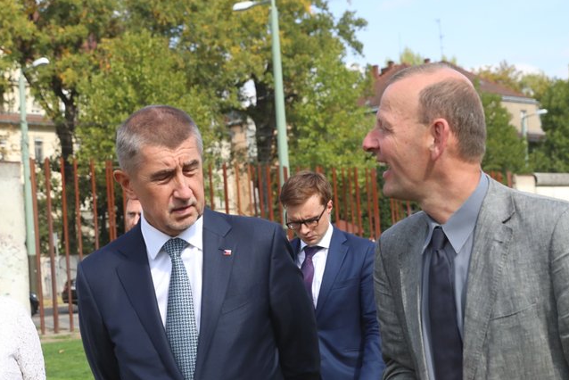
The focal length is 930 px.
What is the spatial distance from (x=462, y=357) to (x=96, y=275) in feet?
5.19

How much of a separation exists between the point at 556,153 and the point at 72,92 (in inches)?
1099

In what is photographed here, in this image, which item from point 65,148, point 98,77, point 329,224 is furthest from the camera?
point 65,148

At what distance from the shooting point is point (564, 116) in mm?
53839

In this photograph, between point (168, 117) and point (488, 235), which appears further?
point (168, 117)

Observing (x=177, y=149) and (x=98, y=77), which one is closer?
(x=177, y=149)

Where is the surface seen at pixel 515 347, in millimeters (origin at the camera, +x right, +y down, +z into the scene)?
(588, 402, 2393)

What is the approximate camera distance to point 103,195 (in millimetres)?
37379

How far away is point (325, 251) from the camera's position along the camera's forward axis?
553 cm

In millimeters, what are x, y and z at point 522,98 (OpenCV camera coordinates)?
(19409, -7461, 77294)

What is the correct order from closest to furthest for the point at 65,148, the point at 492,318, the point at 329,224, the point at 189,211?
the point at 492,318
the point at 189,211
the point at 329,224
the point at 65,148

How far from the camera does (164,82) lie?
34526 millimetres

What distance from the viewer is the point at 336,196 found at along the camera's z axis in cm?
2066

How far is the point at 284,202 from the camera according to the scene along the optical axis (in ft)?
18.3

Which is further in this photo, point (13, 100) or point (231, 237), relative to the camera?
point (13, 100)

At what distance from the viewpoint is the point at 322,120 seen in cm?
4078

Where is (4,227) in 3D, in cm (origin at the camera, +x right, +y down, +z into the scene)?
(-534, 70, 1739)

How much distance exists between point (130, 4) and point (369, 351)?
3818cm

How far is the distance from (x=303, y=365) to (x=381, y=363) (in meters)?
1.65

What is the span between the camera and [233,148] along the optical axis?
1757 inches

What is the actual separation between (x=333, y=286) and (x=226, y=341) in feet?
6.92

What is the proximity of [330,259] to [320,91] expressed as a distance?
36.1 meters

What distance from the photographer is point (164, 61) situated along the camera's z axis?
118 ft
